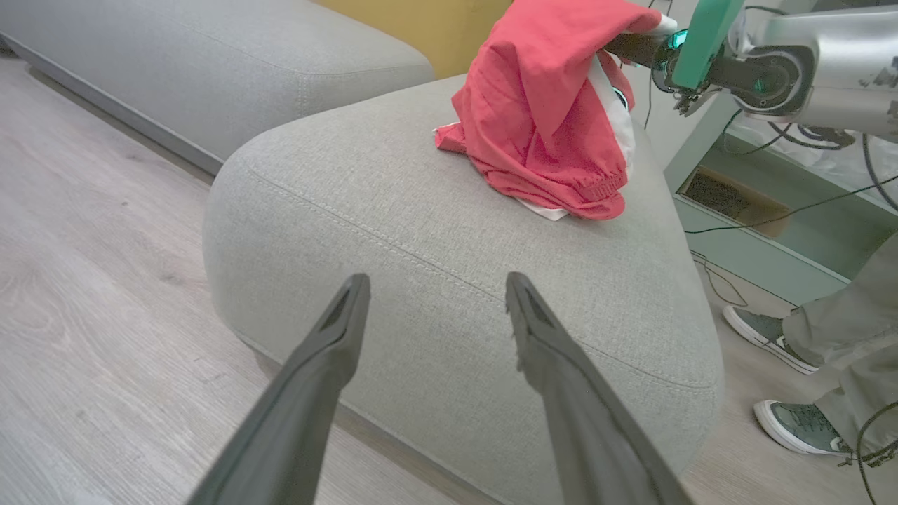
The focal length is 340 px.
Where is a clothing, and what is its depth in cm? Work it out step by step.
Position in the image: (541, 132)
Edges: (469, 70), (628, 116)
Apparent span = √((628 − 469)² + (116 − 70)²) = 166 px
Physical span ≈ 16.3 cm
Distance = focal length × physical span / apparent span = 340 × 16.3 / 166 = 33.4 cm
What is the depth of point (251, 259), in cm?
34.1
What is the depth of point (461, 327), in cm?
28.5
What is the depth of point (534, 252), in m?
0.32
